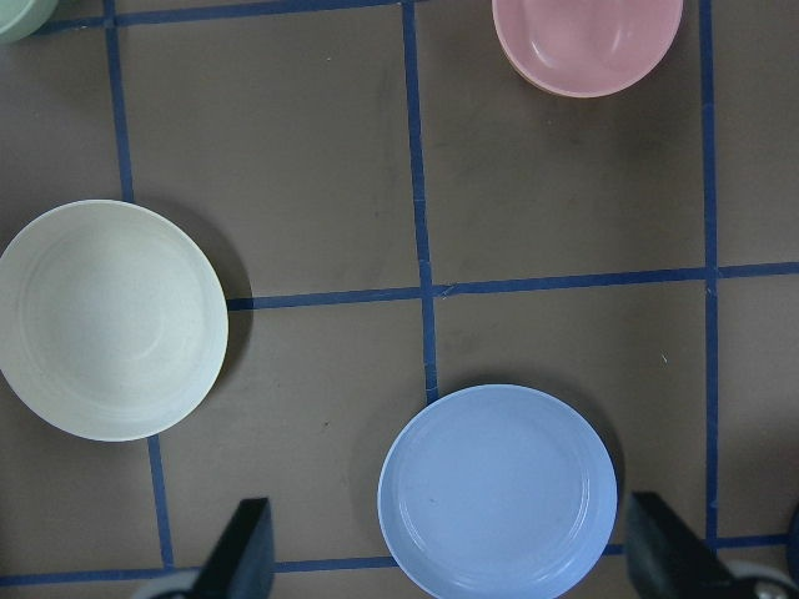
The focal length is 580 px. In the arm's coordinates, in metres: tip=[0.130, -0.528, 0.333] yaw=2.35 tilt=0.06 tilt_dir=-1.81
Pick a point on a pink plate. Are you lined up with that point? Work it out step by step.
Pink plate: pixel (578, 49)
Spot straight below the gripper: (429, 349)
Error right in the picture ≈ 0.124 m
Error up in the picture ≈ 0.244 m
Picture right, in the arm's axes = (cos(yaw), sin(yaw)) = (cos(2.35), sin(2.35)) = (-0.703, 0.711)
Picture up, in the arm's axes = (-sin(yaw), cos(yaw)) = (-0.711, -0.703)
Move = error right × picture right + error up × picture up = 0.124 × (-0.703, 0.711) + 0.244 × (-0.711, -0.703) = (-0.261, -0.083) m
Goal = tip + move = (0.130, -0.528) + (-0.261, -0.083) = (-0.131, -0.611) m
Length of the move = √((-0.261)² + (-0.083)²) = 0.274 m
Lined up (within 0.02 m)? 0.274 ≥ 0.02, so no
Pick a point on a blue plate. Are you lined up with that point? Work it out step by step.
Blue plate: pixel (497, 489)
Spot straight below the gripper: (429, 349)
Error right in the picture ≈ 0.058 m
Error up in the picture ≈ -0.126 m
Picture right, in the arm's axes = (cos(yaw), sin(yaw)) = (cos(2.35), sin(2.35)) = (-0.703, 0.711)
Picture up, in the arm's axes = (-sin(yaw), cos(yaw)) = (-0.711, -0.703)
Move = error right × picture right + error up × picture up = 0.058 × (-0.703, 0.711) + (-0.126) × (-0.711, -0.703) = (0.049, 0.130) m
Goal = tip + move = (0.130, -0.528) + (0.049, 0.130) = (0.179, -0.398) m
Length of the move = √(0.049² + 0.130²) = 0.139 m
Lined up (within 0.02 m)? 0.139 ≥ 0.02, so no
